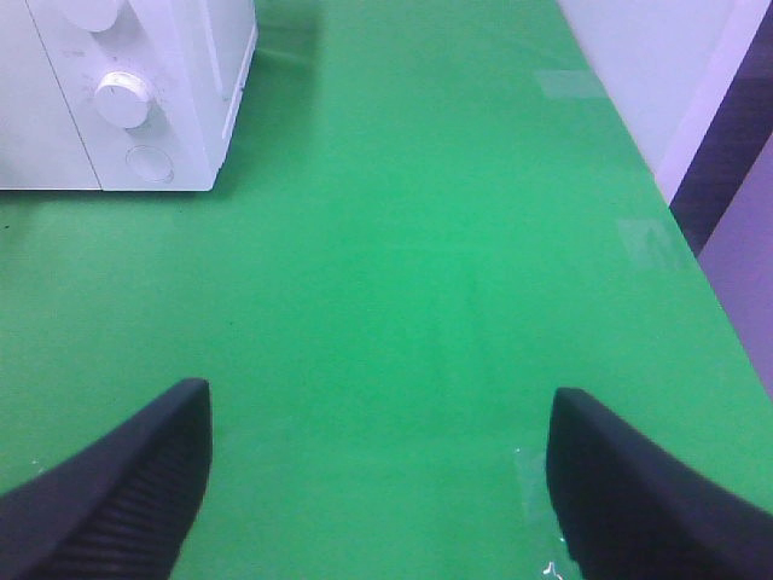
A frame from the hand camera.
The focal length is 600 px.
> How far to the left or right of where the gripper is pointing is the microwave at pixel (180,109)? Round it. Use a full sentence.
The lateral offset of the microwave at pixel (180,109) from the gripper fingertips is 15 centimetres to the left.
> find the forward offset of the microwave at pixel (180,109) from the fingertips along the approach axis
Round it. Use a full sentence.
Ignoring sideways offset, the microwave at pixel (180,109) is ahead of the fingertips along the gripper's pointing direction by 36 centimetres.
